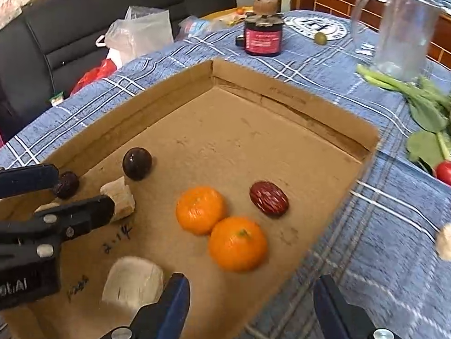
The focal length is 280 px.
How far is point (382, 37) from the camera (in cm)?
31.2
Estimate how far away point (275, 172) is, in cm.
23.6
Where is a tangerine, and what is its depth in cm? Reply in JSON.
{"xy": [237, 242], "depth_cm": 16.6}
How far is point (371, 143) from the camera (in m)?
0.229
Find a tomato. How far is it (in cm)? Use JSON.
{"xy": [449, 172], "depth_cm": 22.2}
